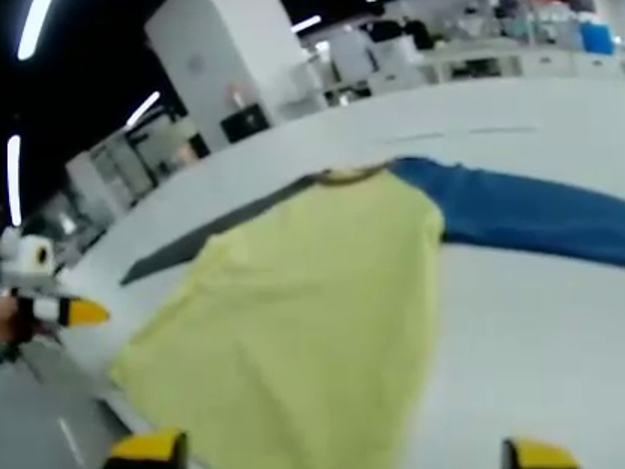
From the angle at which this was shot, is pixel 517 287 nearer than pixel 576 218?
Yes

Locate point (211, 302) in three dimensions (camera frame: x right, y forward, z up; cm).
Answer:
(-11.5, 33.6, -7.4)

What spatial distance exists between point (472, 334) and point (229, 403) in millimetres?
180

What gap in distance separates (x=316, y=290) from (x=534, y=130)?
43.1cm

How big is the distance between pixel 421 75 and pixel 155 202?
2.129m

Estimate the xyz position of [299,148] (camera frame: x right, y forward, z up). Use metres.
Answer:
(-0.035, 0.806, 0.228)

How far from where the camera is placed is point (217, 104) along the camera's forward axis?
2.923 m

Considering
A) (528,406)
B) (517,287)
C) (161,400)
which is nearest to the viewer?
(528,406)

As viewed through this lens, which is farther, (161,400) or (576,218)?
(161,400)

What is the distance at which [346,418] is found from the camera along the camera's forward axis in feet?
0.519

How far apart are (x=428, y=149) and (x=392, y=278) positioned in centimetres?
30.4

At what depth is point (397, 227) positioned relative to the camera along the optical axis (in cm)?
30.2

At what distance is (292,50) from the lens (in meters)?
3.054

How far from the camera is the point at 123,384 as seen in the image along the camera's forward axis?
0.284 m

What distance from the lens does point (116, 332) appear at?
40.2 cm

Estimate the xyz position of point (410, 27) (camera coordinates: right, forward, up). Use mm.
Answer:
(1509, 4305, 3578)

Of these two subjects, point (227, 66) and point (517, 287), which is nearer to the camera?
point (517, 287)

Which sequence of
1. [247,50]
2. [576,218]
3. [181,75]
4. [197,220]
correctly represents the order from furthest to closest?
[181,75] > [247,50] > [197,220] > [576,218]

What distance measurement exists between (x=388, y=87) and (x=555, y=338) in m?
2.529

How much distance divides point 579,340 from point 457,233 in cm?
14.2

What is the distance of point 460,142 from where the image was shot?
1.464 ft

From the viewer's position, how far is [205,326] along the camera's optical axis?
0.995 feet

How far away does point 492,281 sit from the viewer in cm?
19.9
